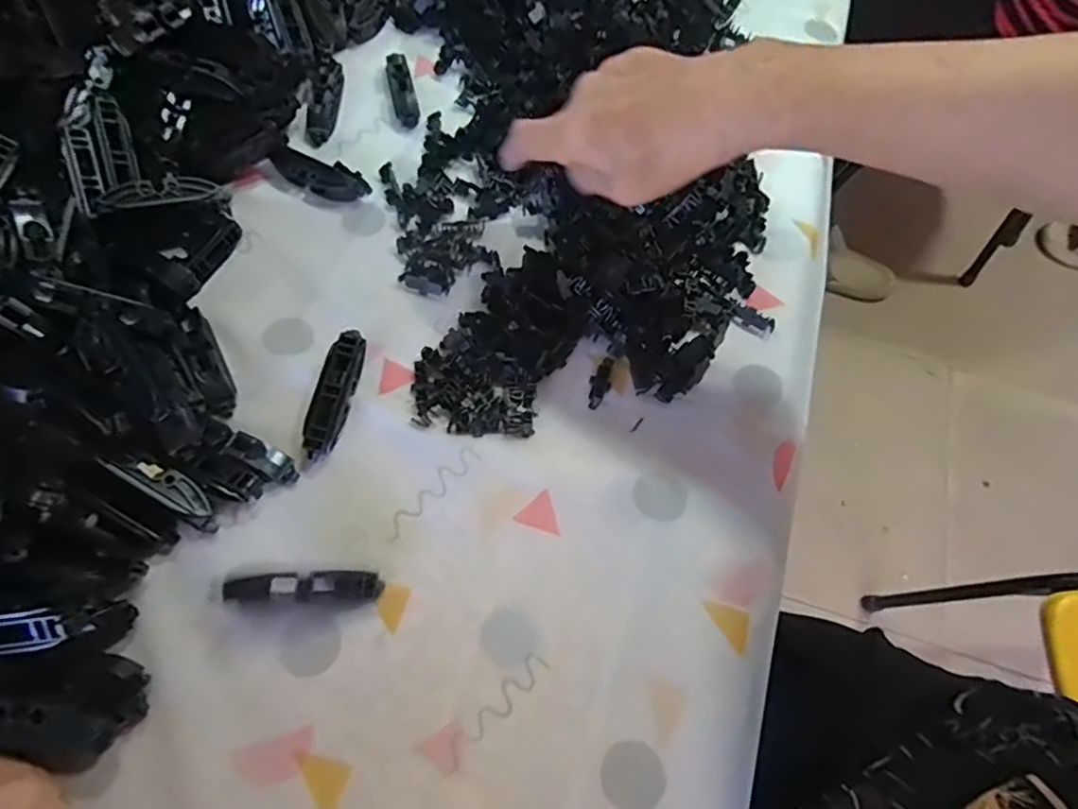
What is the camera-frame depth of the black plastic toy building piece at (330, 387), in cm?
36.5
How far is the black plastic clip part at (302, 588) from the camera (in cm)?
32.1
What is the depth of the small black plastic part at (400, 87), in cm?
48.1
